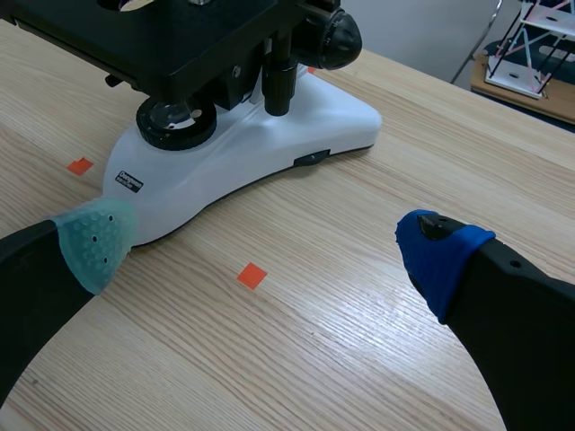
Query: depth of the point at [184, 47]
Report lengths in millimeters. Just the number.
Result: 175
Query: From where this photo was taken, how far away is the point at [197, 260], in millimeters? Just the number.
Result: 311
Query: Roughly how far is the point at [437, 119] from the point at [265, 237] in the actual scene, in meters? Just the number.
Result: 0.275
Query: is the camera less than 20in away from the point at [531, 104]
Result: no
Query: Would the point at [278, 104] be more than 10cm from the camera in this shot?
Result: yes
